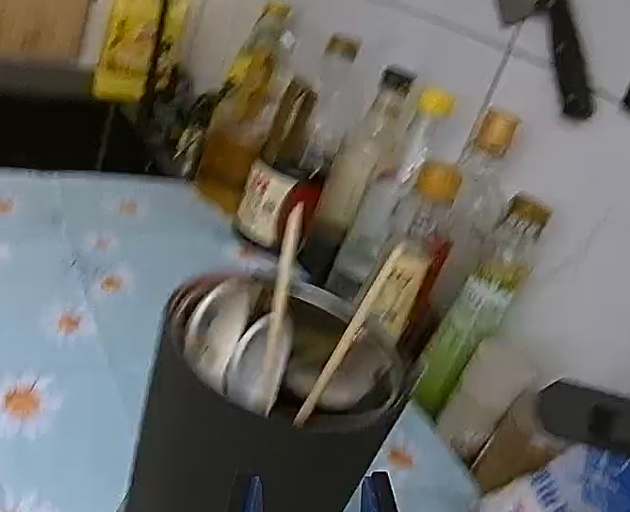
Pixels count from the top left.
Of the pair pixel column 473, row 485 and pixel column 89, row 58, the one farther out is pixel column 89, row 58.
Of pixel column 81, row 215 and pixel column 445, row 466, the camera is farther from pixel column 81, row 215.
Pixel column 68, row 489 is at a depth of 0.309 meters.
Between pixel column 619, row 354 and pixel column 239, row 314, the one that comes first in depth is pixel column 239, row 314.
